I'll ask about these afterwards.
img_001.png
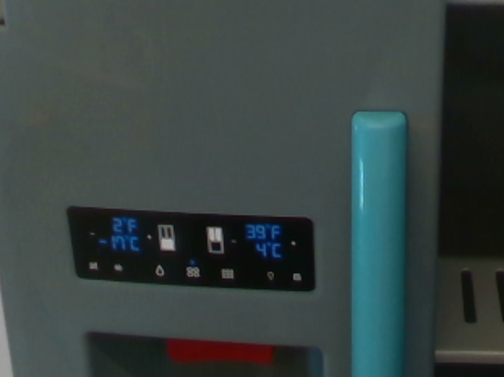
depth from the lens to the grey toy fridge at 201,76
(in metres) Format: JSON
{"answer_m": 0.31}
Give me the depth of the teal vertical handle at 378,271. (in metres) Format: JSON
{"answer_m": 0.31}
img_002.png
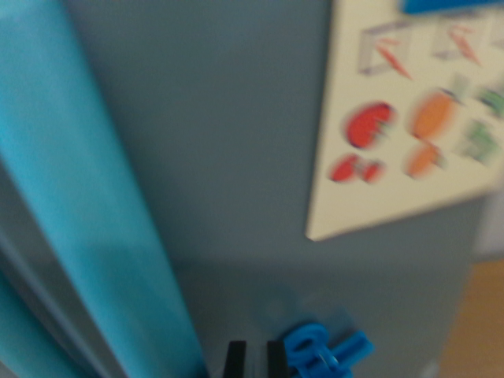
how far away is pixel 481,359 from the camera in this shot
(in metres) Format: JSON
{"answer_m": 0.42}
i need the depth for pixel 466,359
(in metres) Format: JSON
{"answer_m": 0.42}
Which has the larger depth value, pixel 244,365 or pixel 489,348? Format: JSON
{"answer": "pixel 489,348"}
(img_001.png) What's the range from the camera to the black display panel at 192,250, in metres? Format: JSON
{"answer_m": 0.33}
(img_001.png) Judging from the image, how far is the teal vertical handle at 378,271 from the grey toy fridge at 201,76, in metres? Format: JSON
{"answer_m": 0.08}
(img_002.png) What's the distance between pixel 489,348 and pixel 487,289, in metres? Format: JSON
{"answer_m": 0.06}
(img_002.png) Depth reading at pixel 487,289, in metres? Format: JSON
{"answer_m": 0.46}
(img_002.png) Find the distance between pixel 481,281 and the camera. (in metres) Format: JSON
{"answer_m": 0.46}
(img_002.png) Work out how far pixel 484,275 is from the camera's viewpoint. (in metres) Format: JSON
{"answer_m": 0.47}
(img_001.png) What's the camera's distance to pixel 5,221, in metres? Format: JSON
{"answer_m": 0.34}
